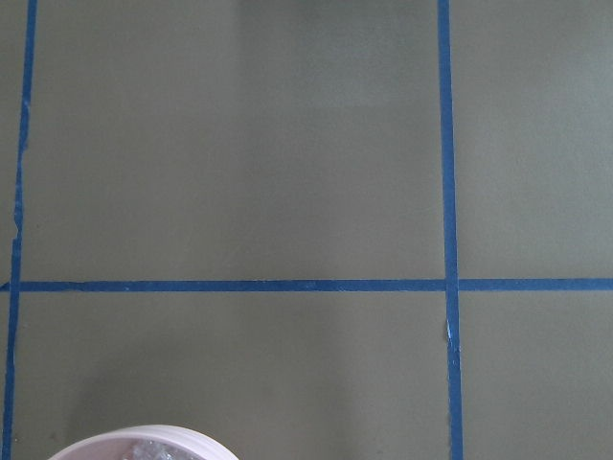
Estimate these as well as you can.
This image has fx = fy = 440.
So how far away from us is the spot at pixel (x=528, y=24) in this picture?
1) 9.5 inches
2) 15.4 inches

2)

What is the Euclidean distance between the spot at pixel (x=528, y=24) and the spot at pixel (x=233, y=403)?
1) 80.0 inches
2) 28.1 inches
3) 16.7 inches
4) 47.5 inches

3)

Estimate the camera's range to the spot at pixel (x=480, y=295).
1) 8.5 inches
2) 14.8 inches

2)

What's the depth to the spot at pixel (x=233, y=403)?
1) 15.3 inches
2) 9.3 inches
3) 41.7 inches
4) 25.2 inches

1)

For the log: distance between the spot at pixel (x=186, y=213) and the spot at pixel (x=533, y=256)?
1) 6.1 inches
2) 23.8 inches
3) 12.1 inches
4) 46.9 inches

3)

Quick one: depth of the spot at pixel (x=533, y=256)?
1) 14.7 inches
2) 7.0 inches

1)

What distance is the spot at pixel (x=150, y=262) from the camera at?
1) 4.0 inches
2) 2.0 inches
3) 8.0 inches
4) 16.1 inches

4)

